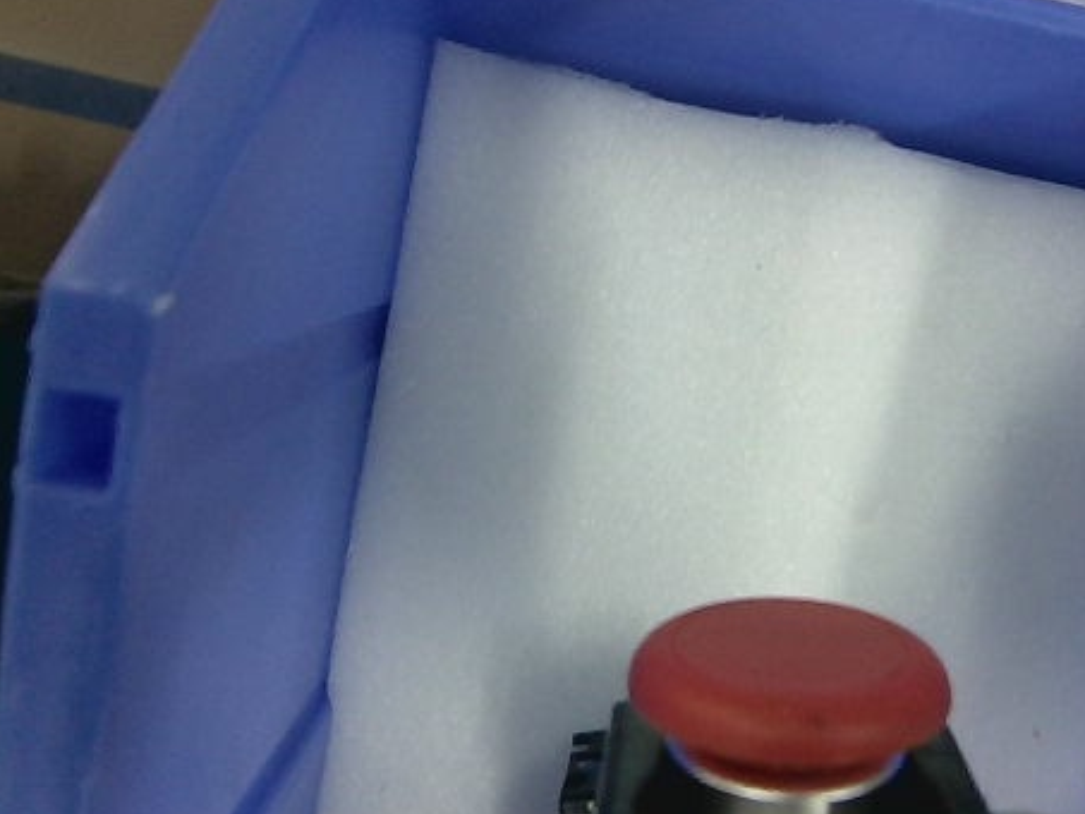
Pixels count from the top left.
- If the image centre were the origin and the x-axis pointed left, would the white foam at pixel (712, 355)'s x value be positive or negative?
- negative
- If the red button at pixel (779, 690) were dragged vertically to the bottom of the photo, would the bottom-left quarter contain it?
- no
